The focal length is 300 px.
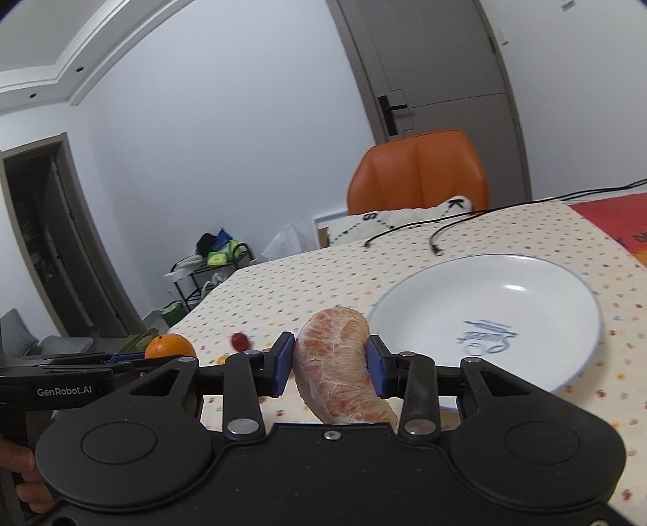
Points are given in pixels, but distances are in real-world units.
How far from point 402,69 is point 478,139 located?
0.59m

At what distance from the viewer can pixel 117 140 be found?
1.90 m

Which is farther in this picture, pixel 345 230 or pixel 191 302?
pixel 191 302

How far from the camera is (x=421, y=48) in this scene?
133.5 centimetres

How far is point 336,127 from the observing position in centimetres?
165.4

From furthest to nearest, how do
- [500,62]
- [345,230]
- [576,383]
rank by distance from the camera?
[500,62] → [345,230] → [576,383]

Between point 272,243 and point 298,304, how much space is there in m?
1.40

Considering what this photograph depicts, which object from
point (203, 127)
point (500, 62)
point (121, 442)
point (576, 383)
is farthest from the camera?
point (203, 127)

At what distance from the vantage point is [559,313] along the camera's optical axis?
0.21 m

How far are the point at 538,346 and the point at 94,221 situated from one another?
3.04 meters

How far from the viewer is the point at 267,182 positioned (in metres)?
1.88

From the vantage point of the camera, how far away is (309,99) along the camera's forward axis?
1.60m

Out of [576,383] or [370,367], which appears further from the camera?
[576,383]

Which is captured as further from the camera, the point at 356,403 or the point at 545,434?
the point at 356,403

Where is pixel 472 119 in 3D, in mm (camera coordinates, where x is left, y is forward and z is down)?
(-802, 1459, -855)

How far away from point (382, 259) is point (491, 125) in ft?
4.96

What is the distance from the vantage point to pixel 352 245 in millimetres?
599

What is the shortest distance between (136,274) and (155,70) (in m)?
1.85

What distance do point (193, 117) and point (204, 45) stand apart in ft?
1.77

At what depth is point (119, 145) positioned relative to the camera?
1.92 meters

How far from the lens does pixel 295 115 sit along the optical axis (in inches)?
65.38

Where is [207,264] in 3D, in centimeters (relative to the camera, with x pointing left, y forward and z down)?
(85.3, 194.3, -2.3)

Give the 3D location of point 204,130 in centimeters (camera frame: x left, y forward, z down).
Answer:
(88.1, 178.5, -94.1)
